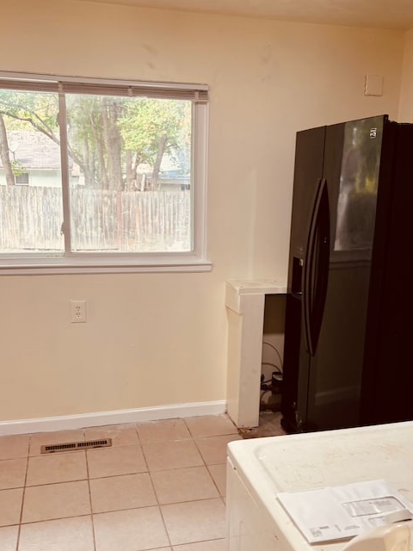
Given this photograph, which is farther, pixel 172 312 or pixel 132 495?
pixel 172 312

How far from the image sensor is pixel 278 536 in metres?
0.98

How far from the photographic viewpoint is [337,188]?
8.58 ft

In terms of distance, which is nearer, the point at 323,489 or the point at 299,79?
the point at 323,489

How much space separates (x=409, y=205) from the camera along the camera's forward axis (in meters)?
2.31

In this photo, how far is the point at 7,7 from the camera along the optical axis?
2870 mm

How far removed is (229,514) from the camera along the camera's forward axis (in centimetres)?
131

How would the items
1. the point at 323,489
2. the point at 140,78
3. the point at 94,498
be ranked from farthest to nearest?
1. the point at 140,78
2. the point at 94,498
3. the point at 323,489

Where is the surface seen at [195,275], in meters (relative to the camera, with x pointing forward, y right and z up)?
(3.34, -0.07, 0.00)

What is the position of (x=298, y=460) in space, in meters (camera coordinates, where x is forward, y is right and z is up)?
(1.22, 0.22, -0.43)

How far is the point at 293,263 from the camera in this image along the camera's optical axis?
3.19 meters

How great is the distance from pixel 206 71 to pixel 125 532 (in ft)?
8.26

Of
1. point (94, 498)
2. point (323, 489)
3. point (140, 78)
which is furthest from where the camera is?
point (140, 78)

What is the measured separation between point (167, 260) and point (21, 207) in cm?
90

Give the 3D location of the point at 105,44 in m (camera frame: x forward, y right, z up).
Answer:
(3.02, -0.56, 1.27)

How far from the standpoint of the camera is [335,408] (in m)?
2.63

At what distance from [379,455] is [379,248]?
1257 millimetres

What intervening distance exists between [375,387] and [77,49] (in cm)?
236

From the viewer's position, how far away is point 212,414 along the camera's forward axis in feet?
11.5

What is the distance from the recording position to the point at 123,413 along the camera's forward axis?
11.0 ft

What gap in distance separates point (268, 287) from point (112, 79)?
1.49 meters

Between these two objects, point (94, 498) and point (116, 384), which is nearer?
point (94, 498)

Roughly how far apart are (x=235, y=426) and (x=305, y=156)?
1700mm
